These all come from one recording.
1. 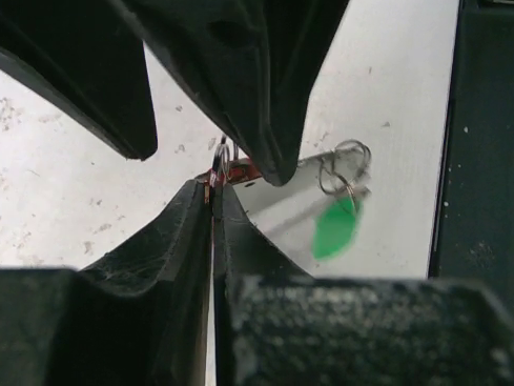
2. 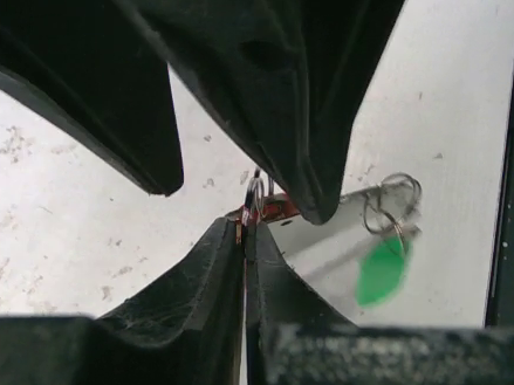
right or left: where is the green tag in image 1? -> Right.
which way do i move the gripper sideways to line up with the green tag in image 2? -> Right.
